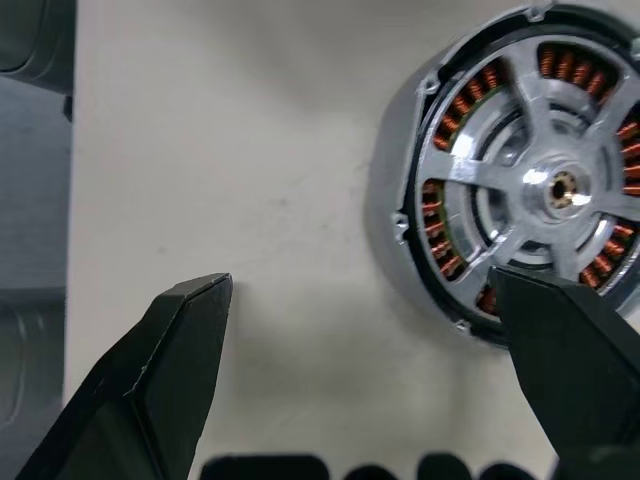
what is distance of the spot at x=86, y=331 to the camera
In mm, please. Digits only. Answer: 107
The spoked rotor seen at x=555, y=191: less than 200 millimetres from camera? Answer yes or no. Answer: yes
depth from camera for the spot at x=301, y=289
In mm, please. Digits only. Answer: 118
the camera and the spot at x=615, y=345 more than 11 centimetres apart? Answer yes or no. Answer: no
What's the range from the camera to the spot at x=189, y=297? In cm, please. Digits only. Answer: 7.8
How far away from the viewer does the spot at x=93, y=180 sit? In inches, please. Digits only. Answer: 4.1
